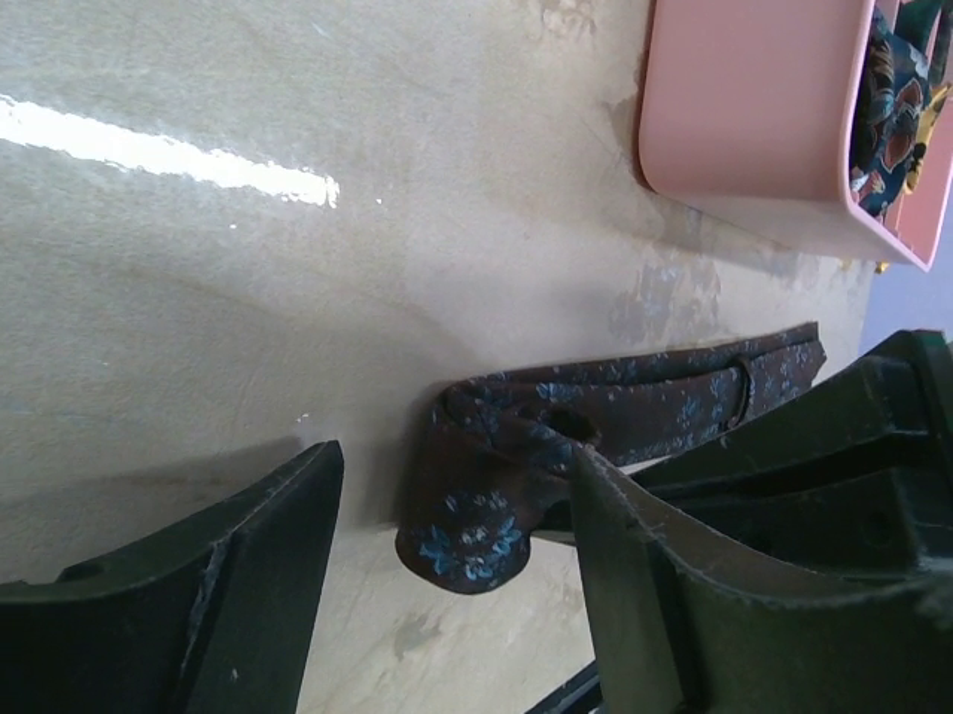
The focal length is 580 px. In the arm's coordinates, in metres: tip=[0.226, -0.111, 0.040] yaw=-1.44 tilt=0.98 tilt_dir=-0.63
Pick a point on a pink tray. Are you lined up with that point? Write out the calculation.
Pink tray: pixel (752, 81)
Going straight down, the gripper lands at: (373, 427)
Error right in the image ≈ 0.134 m
Error up in the image ≈ 0.113 m
Image right, in the arm's axes = (cos(yaw), sin(yaw)) = (cos(-1.44), sin(-1.44)) = (0.130, -0.991)
Image up, in the arm's axes = (-sin(yaw), cos(yaw)) = (0.991, 0.130)
Move = error right × image right + error up × image up = 0.134 × (0.130, -0.991) + 0.113 × (0.991, 0.130) = (0.129, -0.118) m
Target = tip + move = (0.226, -0.111) + (0.129, -0.118) = (0.355, -0.229) m
Distance to move = √(0.129² + (-0.118)²) = 0.175 m
Lined up (within 0.02 m)? 0.175 ≥ 0.02, so no
